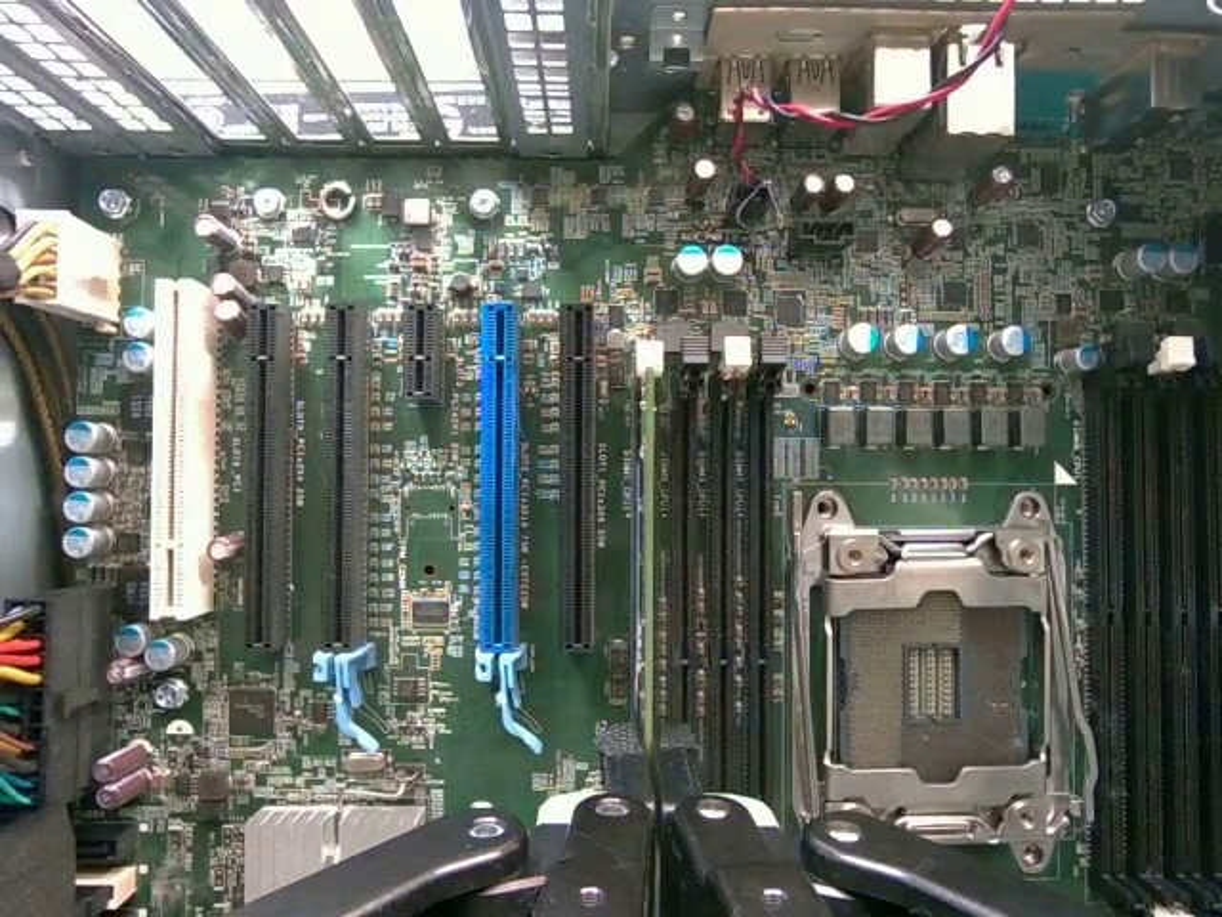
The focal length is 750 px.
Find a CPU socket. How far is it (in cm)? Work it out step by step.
Position in the image: (944, 734)
Endpoints: (795, 682), (1075, 682)
Apparent span = 1075 - 795 = 280 px
Physical span ~ 7.6 cm
Distance from the camera = focal length * physical span / apparent span = 750 * 7.6 / 280 = 20.4 cm
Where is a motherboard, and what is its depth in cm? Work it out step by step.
Position in the image: (499, 467)
Endpoints: (71, 528), (1104, 511)
Apparent span = sqrt((1104 - 71)**2 + (528 - 511)**2) = 1033 px
Physical span ~ 27.5 cm
Distance from the camera = focal length * physical span / apparent span = 750 * 27.5 / 1033 = 20.0 cm
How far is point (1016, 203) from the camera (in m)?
0.21
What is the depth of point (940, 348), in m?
0.20
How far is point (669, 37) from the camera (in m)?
0.18
